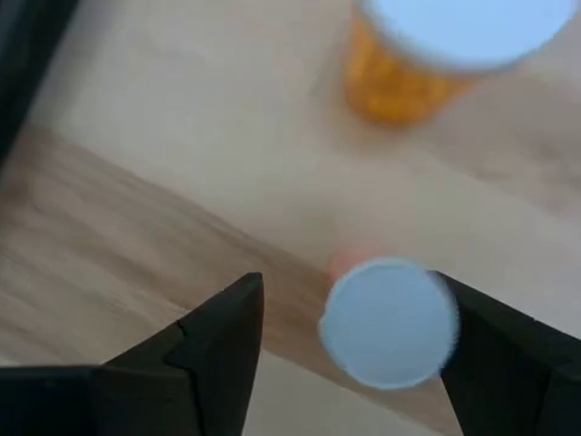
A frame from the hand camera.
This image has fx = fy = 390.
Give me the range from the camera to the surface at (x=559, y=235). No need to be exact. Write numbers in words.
fourteen centimetres

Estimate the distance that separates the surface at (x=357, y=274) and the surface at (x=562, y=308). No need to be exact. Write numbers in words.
eleven centimetres

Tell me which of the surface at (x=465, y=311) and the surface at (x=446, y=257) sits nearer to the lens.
the surface at (x=465, y=311)

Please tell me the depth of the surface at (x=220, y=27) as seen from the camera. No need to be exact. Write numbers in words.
fifteen centimetres

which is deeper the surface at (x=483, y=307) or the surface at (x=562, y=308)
the surface at (x=562, y=308)

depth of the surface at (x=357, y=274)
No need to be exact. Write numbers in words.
eight centimetres

